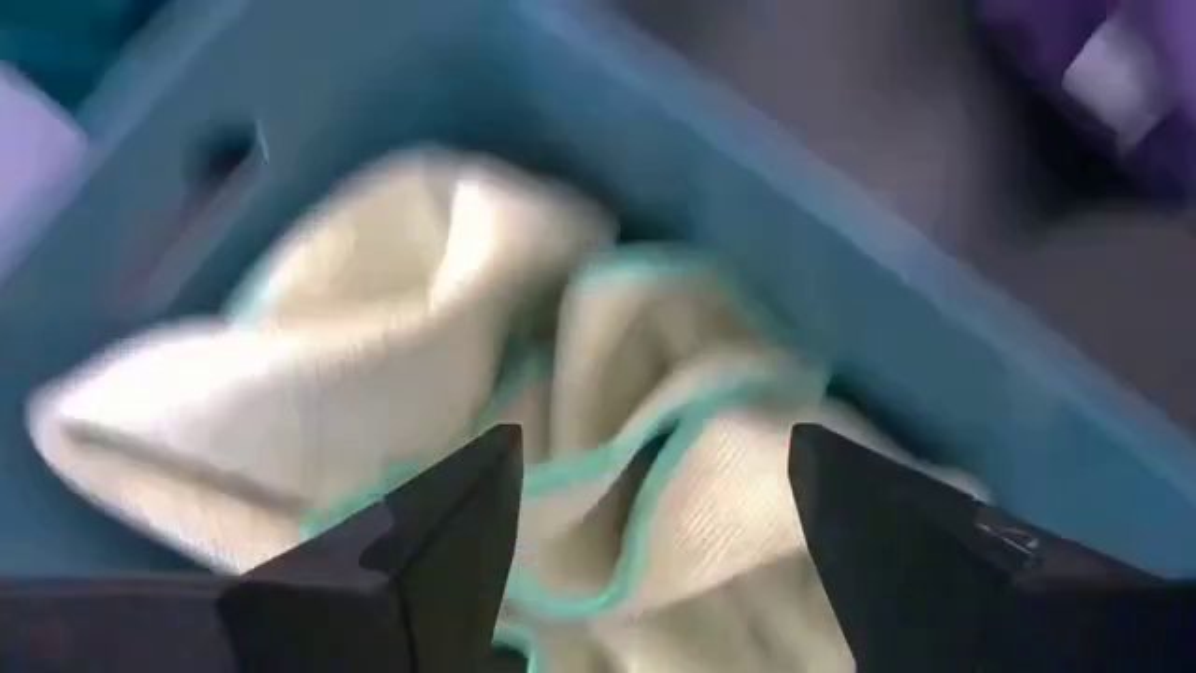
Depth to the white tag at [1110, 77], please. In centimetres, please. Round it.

Its depth is about 21 centimetres.

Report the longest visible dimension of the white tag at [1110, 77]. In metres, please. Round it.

It's about 0.04 metres long.

